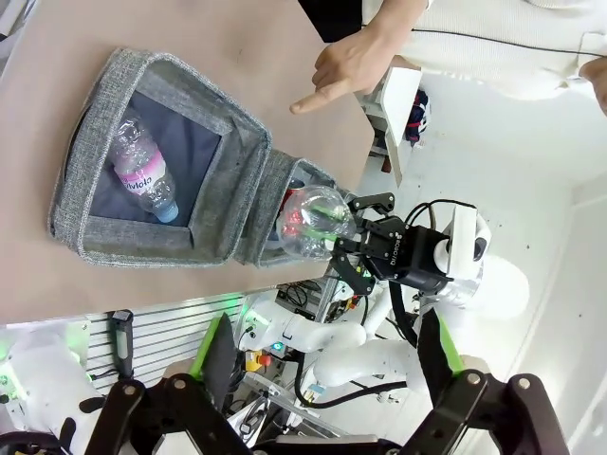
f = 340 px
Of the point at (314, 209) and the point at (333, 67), the point at (314, 209) is higher.
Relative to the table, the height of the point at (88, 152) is 2 in.
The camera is 14 in above the table.
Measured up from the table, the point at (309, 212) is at 9 in.
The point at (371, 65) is 8 in above the table.
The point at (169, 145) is 0 in above the table.
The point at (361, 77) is 8 in above the table.
